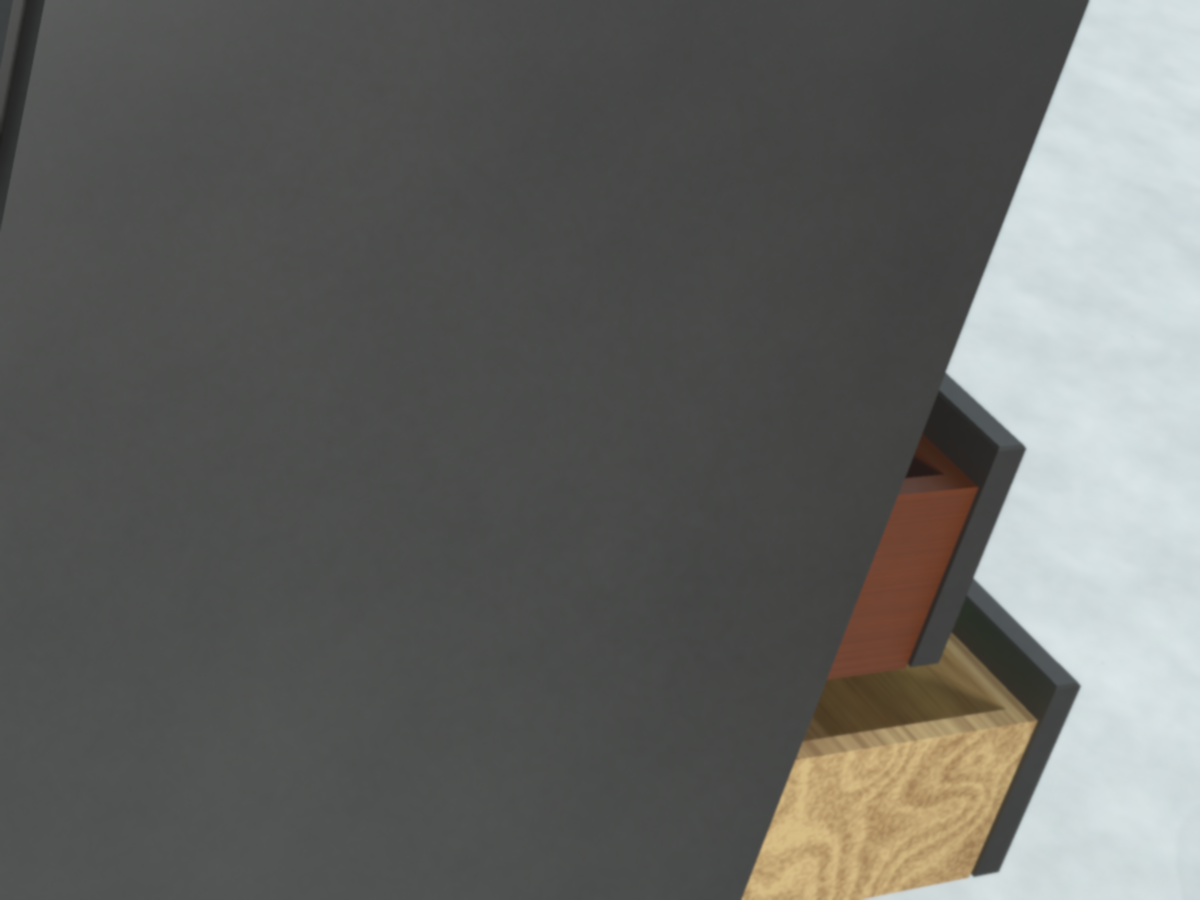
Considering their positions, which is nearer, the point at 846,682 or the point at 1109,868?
the point at 846,682

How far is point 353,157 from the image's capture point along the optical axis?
680mm

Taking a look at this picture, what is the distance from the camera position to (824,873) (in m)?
1.00

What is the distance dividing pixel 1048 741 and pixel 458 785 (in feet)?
0.89

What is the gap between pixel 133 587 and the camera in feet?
2.37

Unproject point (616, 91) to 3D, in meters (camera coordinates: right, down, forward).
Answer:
(0.004, -0.087, 0.710)

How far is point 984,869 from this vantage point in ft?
3.42

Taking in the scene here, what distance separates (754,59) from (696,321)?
3.06 inches

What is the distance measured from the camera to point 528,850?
863mm

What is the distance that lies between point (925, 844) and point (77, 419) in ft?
1.43

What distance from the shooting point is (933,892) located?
1.24 m

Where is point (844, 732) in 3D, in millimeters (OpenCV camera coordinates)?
(91, 105, 1085)

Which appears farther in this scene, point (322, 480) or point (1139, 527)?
point (1139, 527)

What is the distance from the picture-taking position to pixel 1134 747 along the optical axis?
1.38 m

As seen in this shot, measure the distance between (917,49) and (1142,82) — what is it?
4.726ft

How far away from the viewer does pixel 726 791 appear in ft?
2.94

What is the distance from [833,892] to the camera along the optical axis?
1.00m

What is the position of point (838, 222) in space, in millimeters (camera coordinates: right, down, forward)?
(63, -61, 777)

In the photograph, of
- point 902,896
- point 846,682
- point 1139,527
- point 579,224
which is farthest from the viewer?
point 1139,527

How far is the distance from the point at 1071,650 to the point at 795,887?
47.7 centimetres

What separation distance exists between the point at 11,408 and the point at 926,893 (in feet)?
2.15

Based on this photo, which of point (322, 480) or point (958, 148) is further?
point (958, 148)

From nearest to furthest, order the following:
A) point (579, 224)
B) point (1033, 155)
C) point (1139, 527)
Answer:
point (579, 224), point (1139, 527), point (1033, 155)
